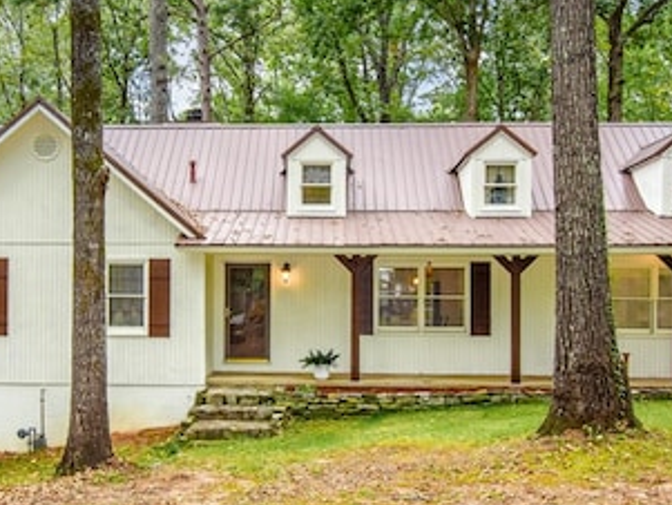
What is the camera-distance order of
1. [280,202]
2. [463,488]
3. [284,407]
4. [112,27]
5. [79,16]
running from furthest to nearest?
[112,27]
[280,202]
[284,407]
[79,16]
[463,488]

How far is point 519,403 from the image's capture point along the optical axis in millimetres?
13389

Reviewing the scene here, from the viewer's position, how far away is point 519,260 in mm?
13674

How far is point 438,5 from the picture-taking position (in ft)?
73.9

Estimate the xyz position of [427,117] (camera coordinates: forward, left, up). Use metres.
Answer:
(29.16, -3.41, 5.18)

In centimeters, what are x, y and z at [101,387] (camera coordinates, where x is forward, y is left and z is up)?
(932, 306, -176)

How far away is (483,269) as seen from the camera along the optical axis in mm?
14707

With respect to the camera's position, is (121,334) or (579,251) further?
(121,334)

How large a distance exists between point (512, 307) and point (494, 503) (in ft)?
24.2

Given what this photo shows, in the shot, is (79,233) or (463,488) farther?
(79,233)

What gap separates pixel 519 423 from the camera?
11.2 m

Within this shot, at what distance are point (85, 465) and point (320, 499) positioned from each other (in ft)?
11.5

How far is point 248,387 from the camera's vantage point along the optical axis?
13140 mm

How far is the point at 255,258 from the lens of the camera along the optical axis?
1460cm

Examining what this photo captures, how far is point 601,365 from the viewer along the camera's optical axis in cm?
914

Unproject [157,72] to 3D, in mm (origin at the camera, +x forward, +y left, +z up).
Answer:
(19695, 4865, 4853)

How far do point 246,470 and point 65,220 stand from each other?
6.37 meters

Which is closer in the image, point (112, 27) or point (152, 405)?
point (152, 405)

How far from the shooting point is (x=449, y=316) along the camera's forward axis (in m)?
14.9

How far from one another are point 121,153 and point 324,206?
5103 millimetres

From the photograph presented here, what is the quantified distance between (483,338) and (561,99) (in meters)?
6.47

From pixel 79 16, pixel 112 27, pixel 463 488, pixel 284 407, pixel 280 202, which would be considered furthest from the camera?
pixel 112 27

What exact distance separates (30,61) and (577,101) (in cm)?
2448
